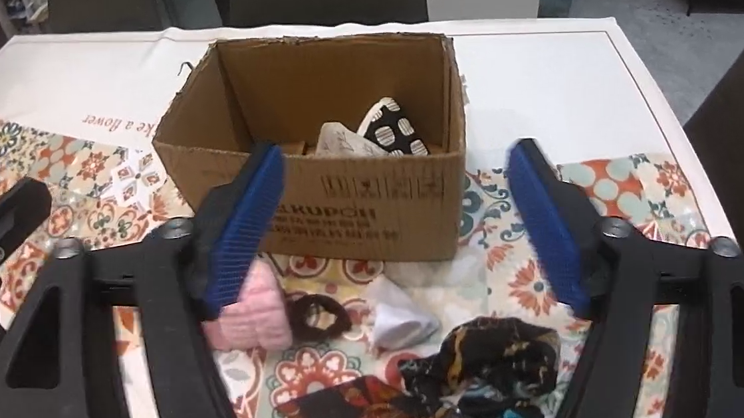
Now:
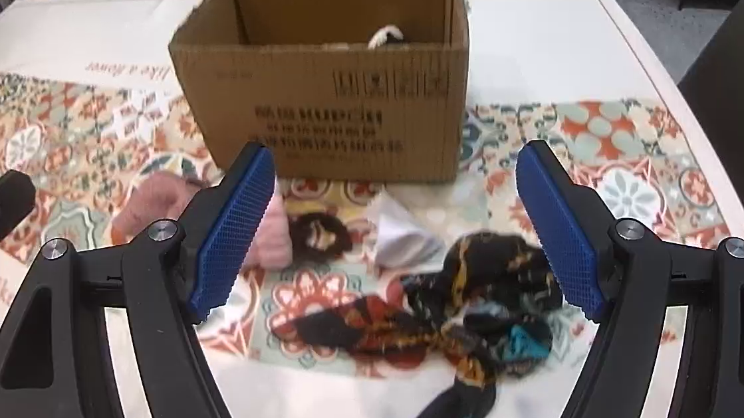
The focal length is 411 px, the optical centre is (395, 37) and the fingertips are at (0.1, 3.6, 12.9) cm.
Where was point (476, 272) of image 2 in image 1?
[471, 359]
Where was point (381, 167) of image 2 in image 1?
[378, 249]
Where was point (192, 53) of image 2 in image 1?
[177, 151]
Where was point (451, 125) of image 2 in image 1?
[448, 217]
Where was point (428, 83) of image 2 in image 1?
[422, 187]
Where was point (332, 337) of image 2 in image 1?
[332, 417]
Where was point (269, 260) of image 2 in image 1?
[270, 345]
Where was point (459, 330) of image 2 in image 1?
[453, 415]
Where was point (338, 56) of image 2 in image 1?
[324, 163]
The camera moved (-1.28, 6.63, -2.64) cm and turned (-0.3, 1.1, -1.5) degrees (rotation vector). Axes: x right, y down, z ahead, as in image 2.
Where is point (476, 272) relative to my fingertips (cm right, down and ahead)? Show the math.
In image 1: (471, 359)
Lens distortion: too large to triangulate
Depth ≈ 25.3 cm
Right of the camera ≈ 5.8 cm
Down from the camera ≈ 16.6 cm
From the fingertips = (right, down, depth) − fingertips = (5.8, 16.6, 25.3) − (0.1, 3.6, 12.9) = (5.7, 13.0, 12.4) cm
Between the fingers? no
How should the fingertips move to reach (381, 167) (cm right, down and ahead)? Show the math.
In image 1: (378, 249)
Lens distortion: too large to triangulate
Depth ≈ 34.4 cm
Right of the camera ≈ -1.1 cm
Down from the camera ≈ 11.3 cm
From the fingertips = (right, down, depth) − fingertips = (-1.1, 11.3, 34.4) − (0.1, 3.6, 12.9) = (-1.2, 7.7, 21.5) cm
Between the fingers? no
